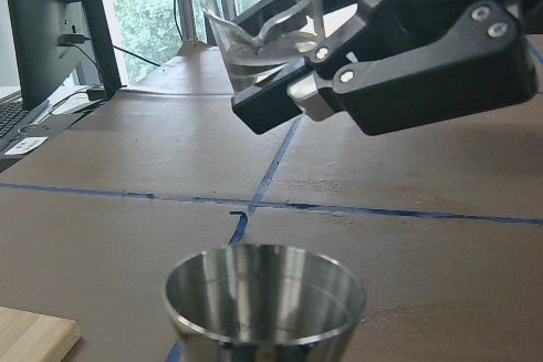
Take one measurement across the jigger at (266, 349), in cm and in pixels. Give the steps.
Actual size: about 4.5 cm
Edge pixels: (183, 349), (344, 349)
Apparent size = 344 - 183 = 161 px
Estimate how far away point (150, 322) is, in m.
0.440
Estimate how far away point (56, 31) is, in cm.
102.4
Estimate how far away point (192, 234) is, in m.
0.559
